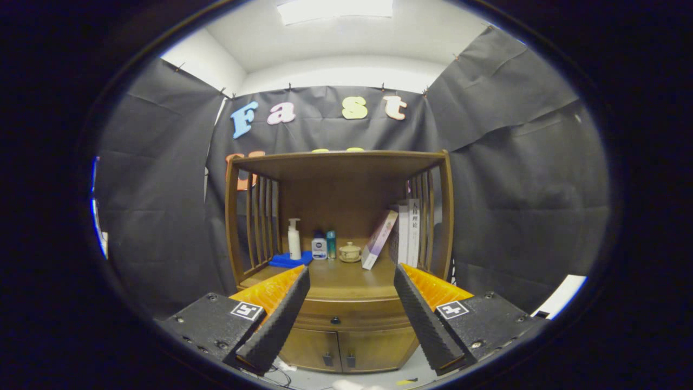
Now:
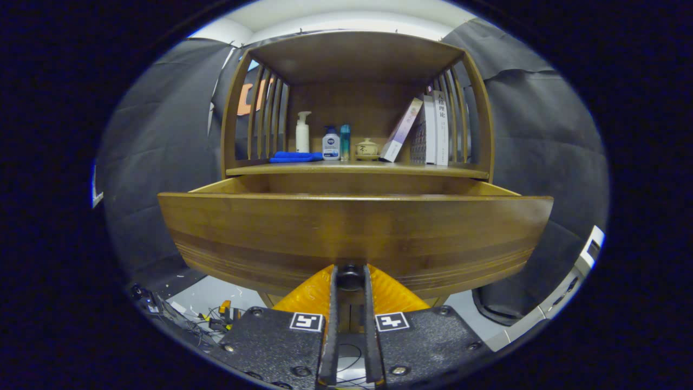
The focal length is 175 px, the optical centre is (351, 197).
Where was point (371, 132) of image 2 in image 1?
[354, 233]
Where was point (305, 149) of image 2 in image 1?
[297, 253]
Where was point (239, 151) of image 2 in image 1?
[235, 224]
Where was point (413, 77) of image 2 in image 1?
[393, 174]
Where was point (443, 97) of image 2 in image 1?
[418, 204]
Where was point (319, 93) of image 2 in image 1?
[305, 193]
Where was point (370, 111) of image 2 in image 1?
[352, 213]
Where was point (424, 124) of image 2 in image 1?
[398, 234]
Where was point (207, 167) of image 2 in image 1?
[205, 233]
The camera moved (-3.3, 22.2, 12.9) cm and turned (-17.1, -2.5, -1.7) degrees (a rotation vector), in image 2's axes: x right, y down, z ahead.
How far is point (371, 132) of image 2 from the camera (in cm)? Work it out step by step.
In image 1: (354, 233)
Lens distortion: too large to triangulate
Estimated depth ≈ 58.1 cm
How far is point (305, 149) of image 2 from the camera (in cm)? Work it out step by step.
In image 1: (297, 253)
Lens distortion: too large to triangulate
Estimated depth ≈ 53.8 cm
